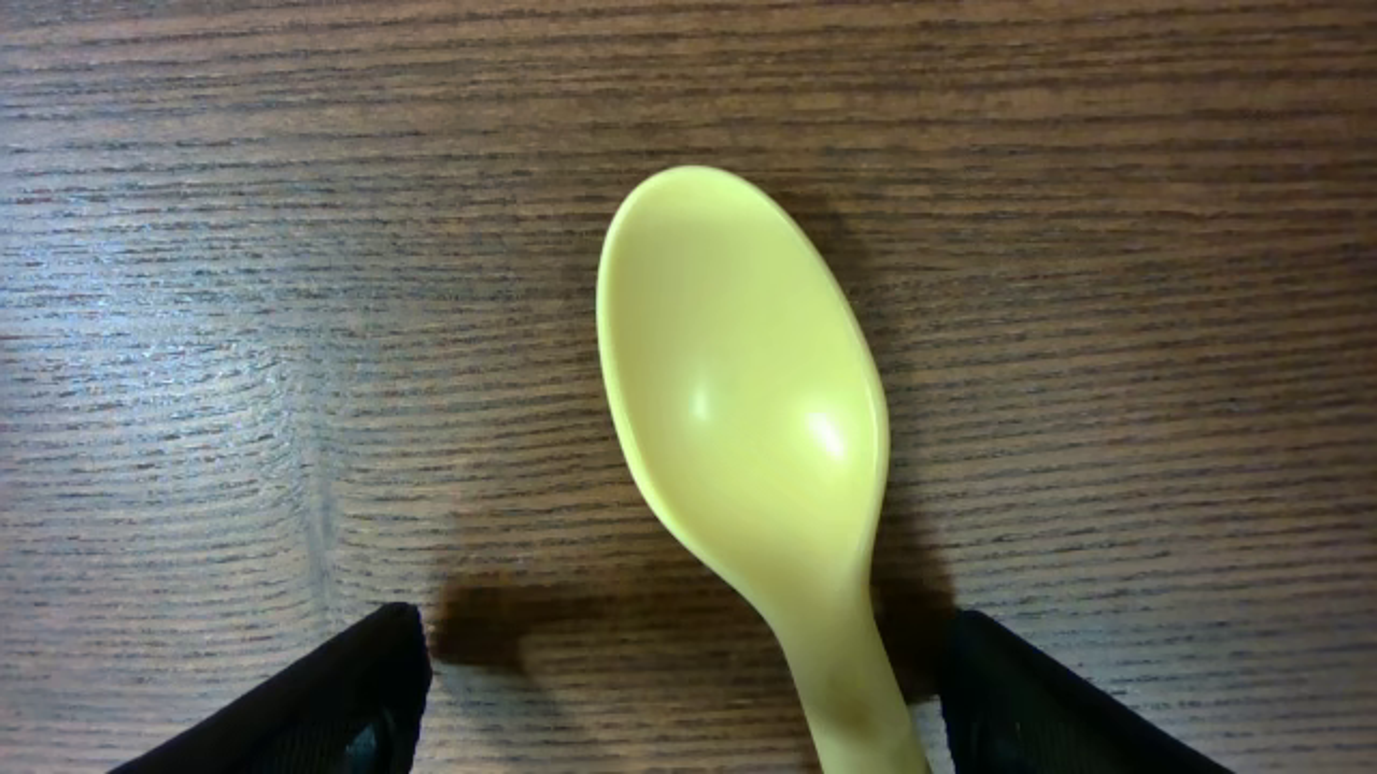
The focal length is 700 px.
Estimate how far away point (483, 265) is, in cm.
9.5
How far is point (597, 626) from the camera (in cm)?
9.9
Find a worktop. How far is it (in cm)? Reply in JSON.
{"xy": [216, 323], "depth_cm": 9.7}
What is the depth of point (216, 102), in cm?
9.4
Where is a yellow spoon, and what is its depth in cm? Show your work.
Pixel: (743, 409)
Endpoints: (650, 507), (890, 447)
Size in the image = √((890 - 650)² + (507 - 447)²) = 247 px
Physical size ≈ 3.1 cm
Depth = focal length × physical size / size in the image = 700 × 3.1 / 247 = 8.8 cm
